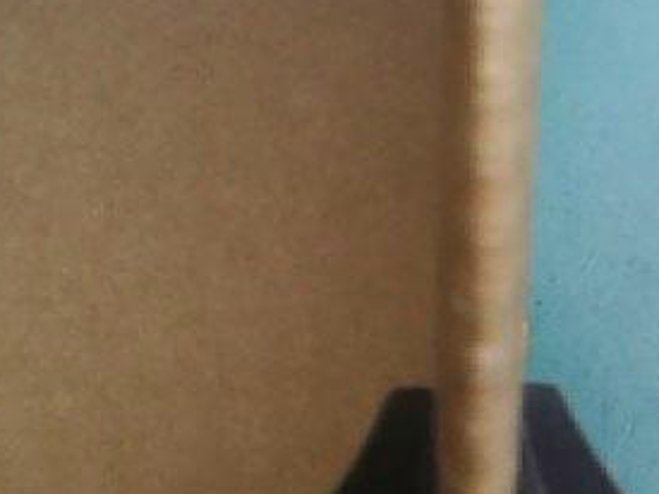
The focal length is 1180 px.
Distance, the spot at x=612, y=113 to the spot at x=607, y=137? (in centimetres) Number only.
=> 0.9
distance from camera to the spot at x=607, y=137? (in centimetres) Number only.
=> 40.5
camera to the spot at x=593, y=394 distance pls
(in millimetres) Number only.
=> 383
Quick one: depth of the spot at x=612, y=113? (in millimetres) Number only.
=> 407
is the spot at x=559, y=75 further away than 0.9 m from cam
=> nope
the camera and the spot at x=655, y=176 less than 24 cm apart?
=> nope
